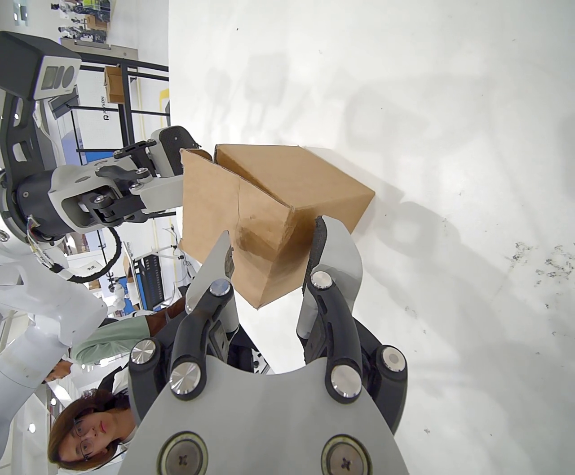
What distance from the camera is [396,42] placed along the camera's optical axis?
11.5 centimetres

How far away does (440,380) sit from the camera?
0.13 metres

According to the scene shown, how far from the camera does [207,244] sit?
0.498 feet

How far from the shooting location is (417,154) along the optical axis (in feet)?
0.39

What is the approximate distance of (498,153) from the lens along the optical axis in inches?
3.60

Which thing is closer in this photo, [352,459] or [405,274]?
[352,459]

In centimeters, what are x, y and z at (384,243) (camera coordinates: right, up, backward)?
(7.3, -0.9, -14.5)

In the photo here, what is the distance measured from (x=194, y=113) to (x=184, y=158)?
0.950 ft

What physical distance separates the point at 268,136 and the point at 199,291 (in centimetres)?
18.4

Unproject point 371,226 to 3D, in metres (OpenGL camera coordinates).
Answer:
(0.066, 0.003, -0.152)

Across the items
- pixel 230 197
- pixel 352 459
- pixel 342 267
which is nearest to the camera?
pixel 352 459

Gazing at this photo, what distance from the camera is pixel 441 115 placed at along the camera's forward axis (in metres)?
0.11

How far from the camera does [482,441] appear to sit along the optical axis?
0.11 m

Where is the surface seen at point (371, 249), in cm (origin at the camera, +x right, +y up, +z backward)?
(6.8, -1.4, -15.4)

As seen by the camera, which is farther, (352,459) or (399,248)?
(399,248)

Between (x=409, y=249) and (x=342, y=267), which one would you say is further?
(x=409, y=249)

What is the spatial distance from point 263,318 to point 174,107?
1.485 feet

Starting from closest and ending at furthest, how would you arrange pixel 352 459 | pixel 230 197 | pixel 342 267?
pixel 352 459 → pixel 342 267 → pixel 230 197

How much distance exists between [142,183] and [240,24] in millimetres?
212

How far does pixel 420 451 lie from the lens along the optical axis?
14.5 cm

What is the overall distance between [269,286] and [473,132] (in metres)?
0.13

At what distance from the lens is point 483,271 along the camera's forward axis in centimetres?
10.4

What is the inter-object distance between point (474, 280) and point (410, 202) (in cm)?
5.4
